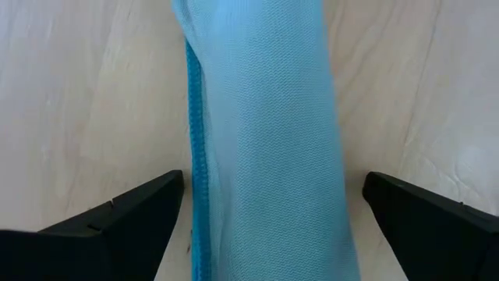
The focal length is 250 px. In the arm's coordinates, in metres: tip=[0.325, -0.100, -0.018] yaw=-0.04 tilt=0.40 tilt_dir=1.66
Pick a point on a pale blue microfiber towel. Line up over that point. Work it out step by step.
Pale blue microfiber towel: pixel (273, 235)
Spot straight below the gripper: (274, 186)
Error right in the picture ≈ -0.001 m
Error up in the picture ≈ -0.017 m
Picture right, in the arm's axes = (cos(yaw), sin(yaw)) = (cos(-0.04), sin(-0.04)) = (0.999, -0.040)
Picture up, in the arm's axes = (-sin(yaw), cos(yaw)) = (0.040, 0.999)
Move = error right × picture right + error up × picture up = -0.001 × (0.999, -0.040) + (-0.017) × (0.040, 0.999) = (-0.002, -0.017) m
New position = tip + move = (0.325, -0.100) + (-0.002, -0.017) = (0.323, -0.117) m
Length of the move = √((-0.002)² + (-0.017)²) = 0.017 m
Lined up before the move (within 0.02 m)? 0.017 < 0.02, so yes
